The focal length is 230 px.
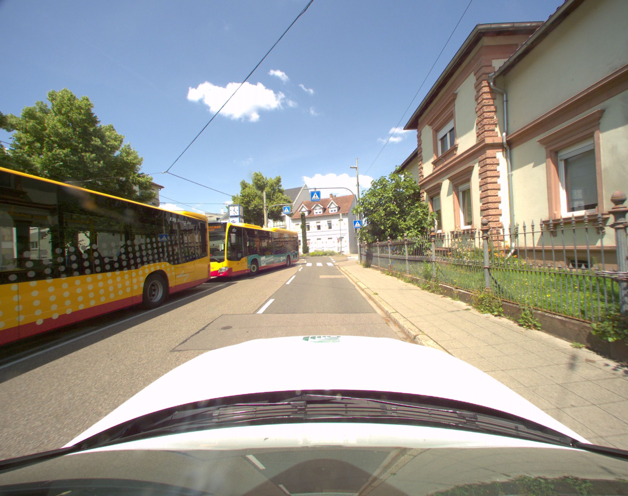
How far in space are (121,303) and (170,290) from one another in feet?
5.97

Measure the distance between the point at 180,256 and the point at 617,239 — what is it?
31.3 ft

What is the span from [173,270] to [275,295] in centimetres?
324

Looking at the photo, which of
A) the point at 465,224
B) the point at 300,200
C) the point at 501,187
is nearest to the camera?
the point at 501,187

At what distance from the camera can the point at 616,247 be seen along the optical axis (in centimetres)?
255

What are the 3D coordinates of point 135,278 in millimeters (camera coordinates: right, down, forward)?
(-4477, 773, 5739)

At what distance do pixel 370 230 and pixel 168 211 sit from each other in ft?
33.9

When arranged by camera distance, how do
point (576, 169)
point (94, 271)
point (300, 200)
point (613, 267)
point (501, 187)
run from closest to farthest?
1. point (613, 267)
2. point (94, 271)
3. point (576, 169)
4. point (501, 187)
5. point (300, 200)

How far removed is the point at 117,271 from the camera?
5267mm

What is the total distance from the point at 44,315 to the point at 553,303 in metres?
7.89

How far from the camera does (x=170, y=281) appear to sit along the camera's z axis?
7.12 m

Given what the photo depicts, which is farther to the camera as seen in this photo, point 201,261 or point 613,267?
point 201,261

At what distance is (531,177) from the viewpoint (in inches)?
309

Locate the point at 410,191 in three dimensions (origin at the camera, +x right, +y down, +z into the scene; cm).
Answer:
(520, -308, 1332)

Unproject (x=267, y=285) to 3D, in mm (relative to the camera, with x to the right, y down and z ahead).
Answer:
(-2127, 1587, 9759)

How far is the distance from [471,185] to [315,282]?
299 inches

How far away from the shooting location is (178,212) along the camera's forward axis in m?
8.14

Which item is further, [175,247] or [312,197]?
[312,197]

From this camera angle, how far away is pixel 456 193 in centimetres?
1080

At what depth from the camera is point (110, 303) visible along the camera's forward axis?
5067 millimetres

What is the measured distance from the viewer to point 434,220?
13.0 meters

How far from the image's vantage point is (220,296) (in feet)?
25.5

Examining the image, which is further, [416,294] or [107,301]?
[416,294]
